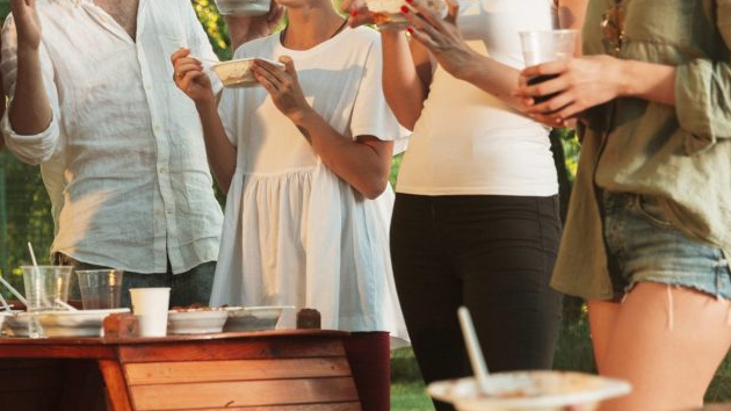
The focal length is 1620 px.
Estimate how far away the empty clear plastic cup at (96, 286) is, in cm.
371.3
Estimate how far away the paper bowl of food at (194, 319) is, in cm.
356.6
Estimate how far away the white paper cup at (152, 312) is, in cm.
344.5
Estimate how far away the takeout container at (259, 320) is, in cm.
359.4
